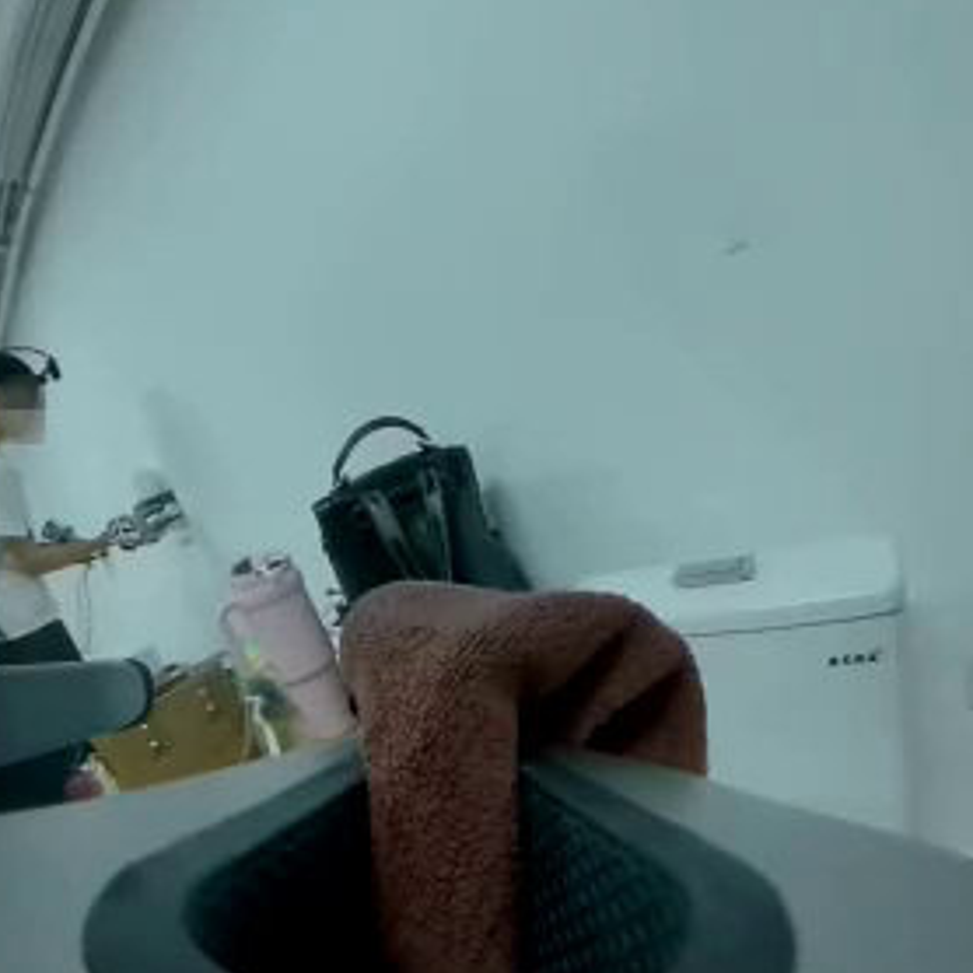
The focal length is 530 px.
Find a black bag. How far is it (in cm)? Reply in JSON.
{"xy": [411, 516], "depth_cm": 69.7}
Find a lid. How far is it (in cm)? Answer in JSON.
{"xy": [841, 579], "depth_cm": 40.9}
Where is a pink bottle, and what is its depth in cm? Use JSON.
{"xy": [271, 610], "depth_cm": 63.8}
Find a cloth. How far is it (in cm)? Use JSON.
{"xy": [467, 680], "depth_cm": 9.6}
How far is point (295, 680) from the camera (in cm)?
65.0
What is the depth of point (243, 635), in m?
0.642
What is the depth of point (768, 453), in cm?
58.4
